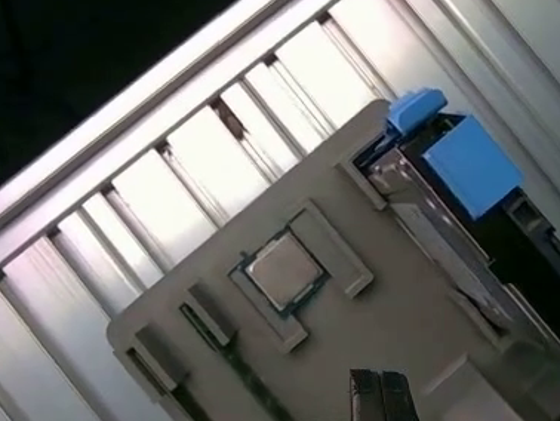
true distance the disk at pixel (523, 261) to the grey fixture at pixel (326, 197)	160 millimetres
distance camera to the disk at pixel (523, 261)	178 millimetres
the grey fixture at pixel (326, 197) distance to camera	328 millimetres
the spot at (20, 229) camera range	353 millimetres
the spot at (94, 117) distance to camera	347 millimetres
